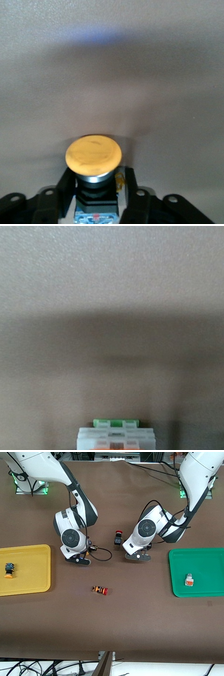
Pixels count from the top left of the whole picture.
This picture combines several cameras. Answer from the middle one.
* **range to the spot at x=186, y=425 (centimetres):** 14.9
* **Distance (the spot at x=202, y=231, the spot at x=120, y=326) (centimetres):** 5.7
* **straight-line distance the spot at x=197, y=248 to the spot at x=186, y=425 (centimetres):** 8.9
* **the spot at x=118, y=288–the spot at x=185, y=376 distance (centimetres):** 5.5
* **the spot at x=197, y=248 z distance from camera (centimetres):** 13.1
